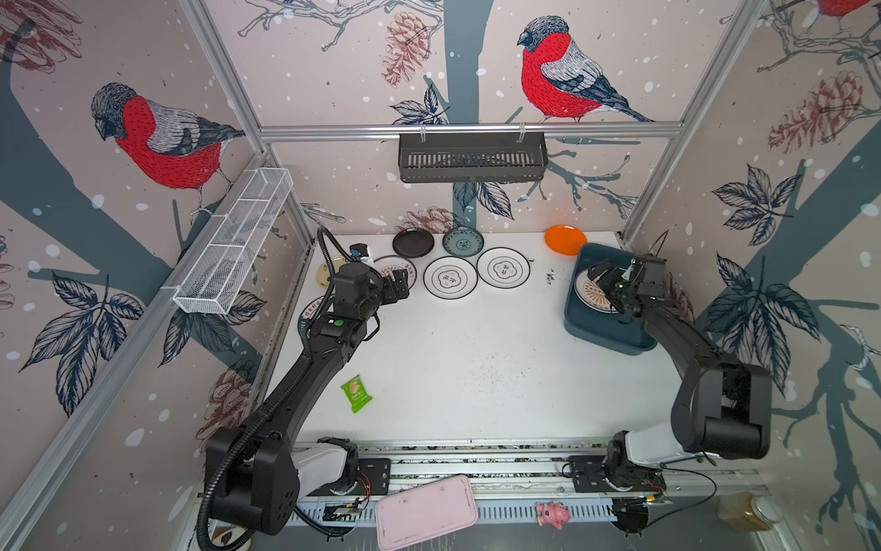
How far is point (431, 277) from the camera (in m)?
1.102
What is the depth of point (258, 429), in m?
0.416
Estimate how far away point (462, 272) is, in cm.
112.2
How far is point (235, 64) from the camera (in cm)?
81.6
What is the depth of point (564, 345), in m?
0.968
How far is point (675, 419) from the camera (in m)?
0.489
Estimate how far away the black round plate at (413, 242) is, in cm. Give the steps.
Opposite edges: (392, 242), (434, 242)
Physical span ≈ 14.9 cm
Span in pixels = 434 - 392 = 42 px
Focal length ≈ 330 px
Distance = focal length × physical span / span in pixels = 330 × 14.9 / 42 = 117.1 cm
